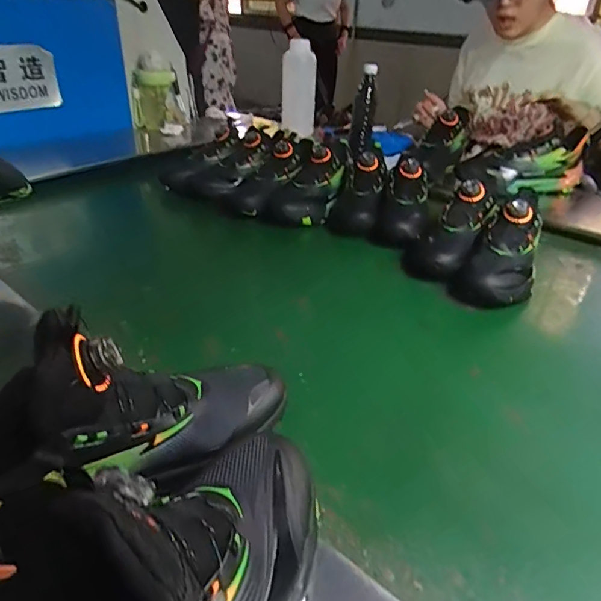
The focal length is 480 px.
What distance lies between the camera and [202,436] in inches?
14.78

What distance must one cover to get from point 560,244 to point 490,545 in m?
0.702

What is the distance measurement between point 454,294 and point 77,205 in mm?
868

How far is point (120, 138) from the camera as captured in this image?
147.0 cm

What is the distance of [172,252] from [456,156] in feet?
2.416

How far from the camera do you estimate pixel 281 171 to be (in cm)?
102.4

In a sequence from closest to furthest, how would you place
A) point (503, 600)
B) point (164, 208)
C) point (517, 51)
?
1. point (503, 600)
2. point (164, 208)
3. point (517, 51)

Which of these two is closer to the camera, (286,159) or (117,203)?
(286,159)

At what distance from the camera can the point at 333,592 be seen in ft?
1.099

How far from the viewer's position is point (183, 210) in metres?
1.128

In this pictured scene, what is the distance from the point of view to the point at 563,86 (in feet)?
4.015

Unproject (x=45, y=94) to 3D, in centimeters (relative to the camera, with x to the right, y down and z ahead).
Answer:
(-68.0, -54.8, 128.6)

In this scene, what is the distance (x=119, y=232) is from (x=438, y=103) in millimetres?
978

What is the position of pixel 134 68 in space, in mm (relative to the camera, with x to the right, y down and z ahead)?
(-493, -690, 1434)

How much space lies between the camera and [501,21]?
3.889 feet

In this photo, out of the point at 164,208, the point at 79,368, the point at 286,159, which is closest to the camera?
the point at 79,368

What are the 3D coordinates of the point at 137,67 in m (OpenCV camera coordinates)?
(-0.485, -0.694, 1.436)

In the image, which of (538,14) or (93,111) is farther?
(93,111)

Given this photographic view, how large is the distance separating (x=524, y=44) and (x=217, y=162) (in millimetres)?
923

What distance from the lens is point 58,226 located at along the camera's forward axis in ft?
3.604

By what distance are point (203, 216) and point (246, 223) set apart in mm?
170

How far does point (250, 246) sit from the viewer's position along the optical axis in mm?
1014

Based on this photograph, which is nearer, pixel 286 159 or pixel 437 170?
pixel 286 159
